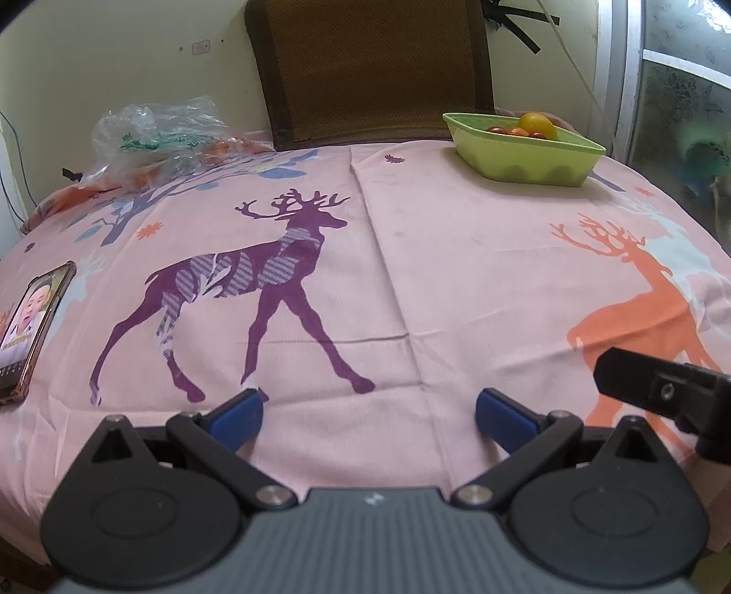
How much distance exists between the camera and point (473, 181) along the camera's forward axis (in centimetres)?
31.8

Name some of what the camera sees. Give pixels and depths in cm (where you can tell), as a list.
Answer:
- yellow fruit (537, 124): 35.0 cm
- phone (32, 320)
- green tray (526, 161): 29.5 cm
- crumpled clear plastic bag (156, 133)

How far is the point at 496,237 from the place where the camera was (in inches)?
9.34

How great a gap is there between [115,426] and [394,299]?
15.2 cm

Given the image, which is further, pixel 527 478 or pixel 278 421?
pixel 278 421

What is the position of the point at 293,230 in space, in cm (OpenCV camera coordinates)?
(-6.2, -6.4, 25.0)

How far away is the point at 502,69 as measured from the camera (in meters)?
0.465

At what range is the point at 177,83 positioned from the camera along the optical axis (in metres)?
0.412

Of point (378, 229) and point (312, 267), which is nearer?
point (312, 267)

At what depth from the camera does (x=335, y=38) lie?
40.2 cm

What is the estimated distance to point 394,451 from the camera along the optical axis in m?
0.130

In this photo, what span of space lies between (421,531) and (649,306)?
0.230 m

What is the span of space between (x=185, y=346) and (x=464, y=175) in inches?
12.11

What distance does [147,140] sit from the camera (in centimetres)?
37.1

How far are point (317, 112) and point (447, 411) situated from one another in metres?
0.524

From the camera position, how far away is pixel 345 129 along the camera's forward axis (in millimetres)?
499

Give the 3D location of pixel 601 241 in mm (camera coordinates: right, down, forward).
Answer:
(191, -62, 236)

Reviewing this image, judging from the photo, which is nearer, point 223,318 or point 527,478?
point 527,478
